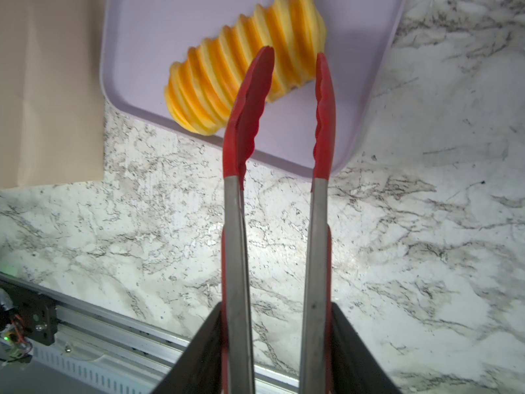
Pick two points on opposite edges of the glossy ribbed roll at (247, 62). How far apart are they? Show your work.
Physical span ≈ 13.5 cm
Edge pixels: (167, 106), (323, 21)
Span in the image = √((323 - 167)² + (106 - 21)²) = 178 px
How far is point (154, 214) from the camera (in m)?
0.260
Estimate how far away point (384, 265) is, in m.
0.205
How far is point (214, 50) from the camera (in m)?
0.163
